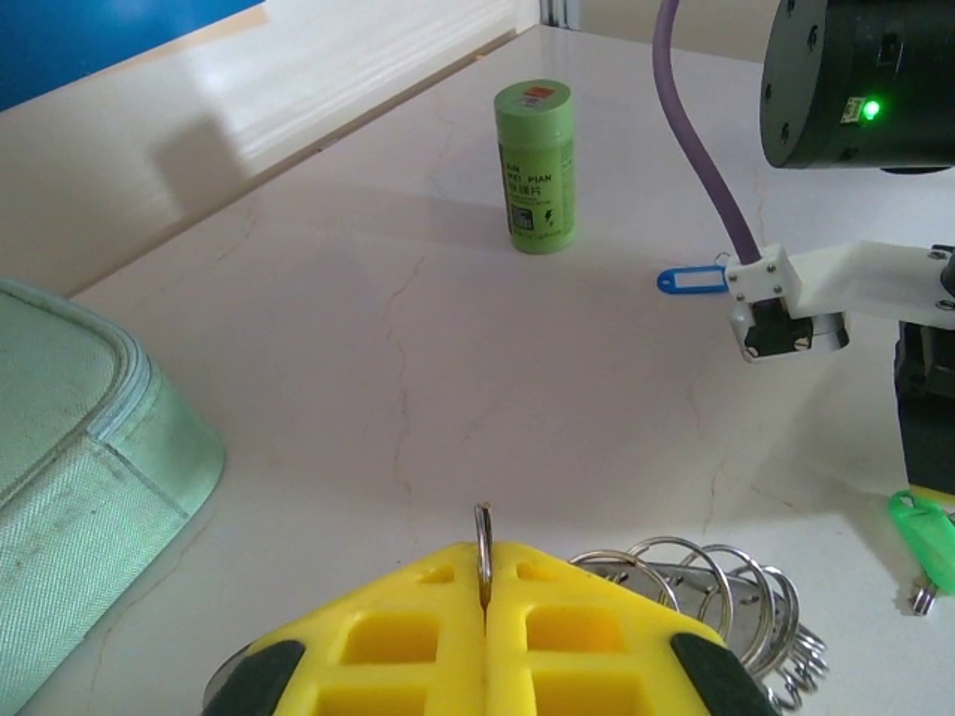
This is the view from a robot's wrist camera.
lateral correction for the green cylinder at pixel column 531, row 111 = right
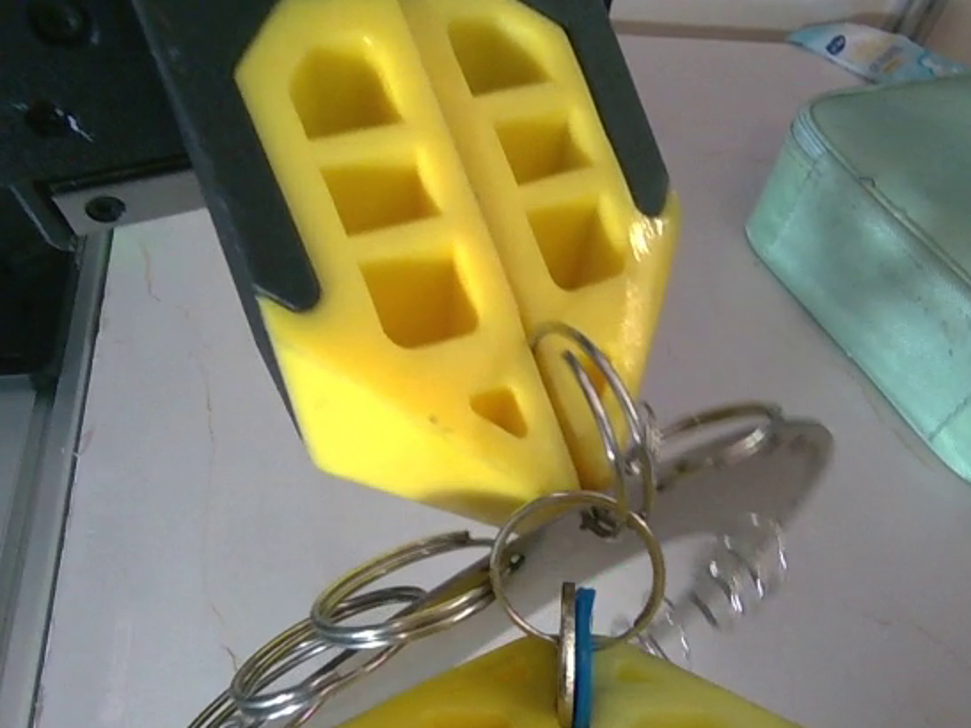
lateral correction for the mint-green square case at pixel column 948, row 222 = right
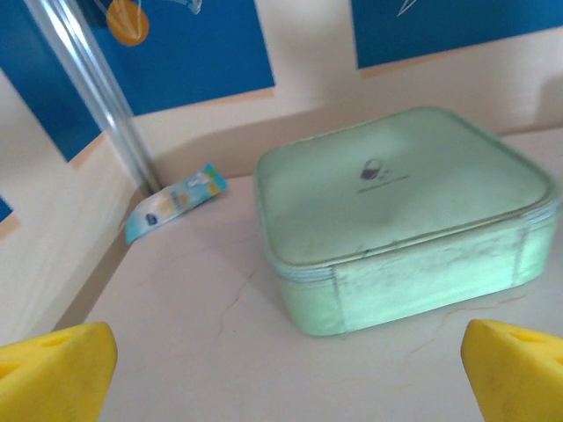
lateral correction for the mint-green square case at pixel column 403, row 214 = right
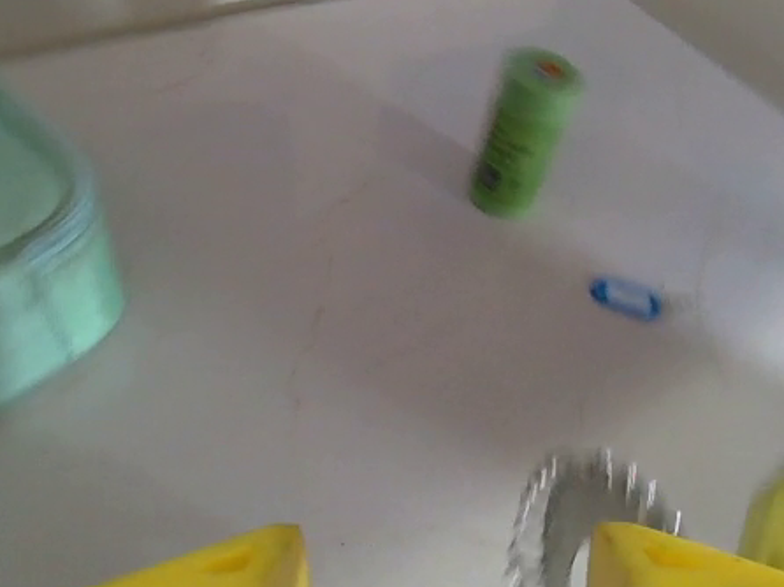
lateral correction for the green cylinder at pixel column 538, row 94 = right
